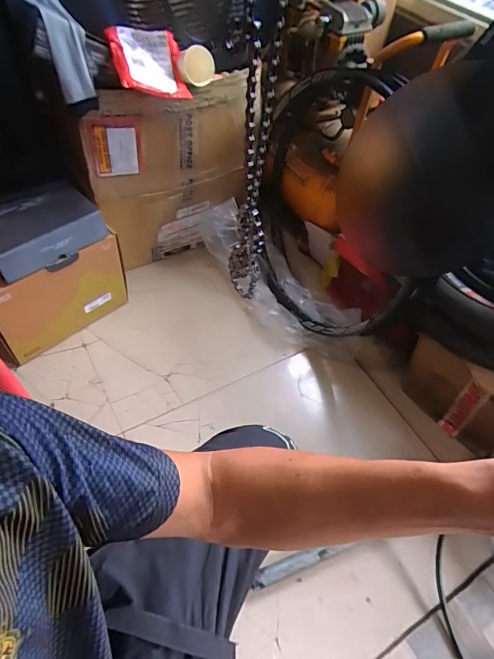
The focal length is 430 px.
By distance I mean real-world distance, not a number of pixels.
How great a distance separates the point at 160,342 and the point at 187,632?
28.28 inches

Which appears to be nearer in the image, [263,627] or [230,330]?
[263,627]

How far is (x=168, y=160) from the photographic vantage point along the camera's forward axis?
986mm

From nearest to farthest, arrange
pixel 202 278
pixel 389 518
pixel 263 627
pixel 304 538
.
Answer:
pixel 389 518
pixel 304 538
pixel 263 627
pixel 202 278

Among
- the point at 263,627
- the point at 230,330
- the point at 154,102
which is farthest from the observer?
the point at 230,330

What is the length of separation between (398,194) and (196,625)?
1059 millimetres

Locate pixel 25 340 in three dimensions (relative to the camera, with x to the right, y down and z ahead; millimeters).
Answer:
(-490, 24, 954)

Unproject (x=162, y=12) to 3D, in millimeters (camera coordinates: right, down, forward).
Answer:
(-162, -609, 830)

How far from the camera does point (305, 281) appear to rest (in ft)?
4.60

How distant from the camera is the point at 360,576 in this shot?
81.8cm

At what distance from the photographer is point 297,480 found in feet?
1.12

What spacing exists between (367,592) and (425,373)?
0.47m

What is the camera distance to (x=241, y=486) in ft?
1.18

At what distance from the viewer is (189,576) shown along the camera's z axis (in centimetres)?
49.3

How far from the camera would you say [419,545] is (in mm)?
864

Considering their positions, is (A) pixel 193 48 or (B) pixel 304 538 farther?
(A) pixel 193 48

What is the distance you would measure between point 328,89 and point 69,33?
0.59 metres

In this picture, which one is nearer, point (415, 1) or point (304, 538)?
point (304, 538)

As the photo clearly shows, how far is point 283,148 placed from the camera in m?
1.19

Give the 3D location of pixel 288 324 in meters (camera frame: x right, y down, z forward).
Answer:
(0.107, -0.014, 1.122)

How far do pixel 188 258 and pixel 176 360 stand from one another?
0.37 meters

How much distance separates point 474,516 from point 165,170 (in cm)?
94.2

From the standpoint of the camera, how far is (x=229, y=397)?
104.1cm
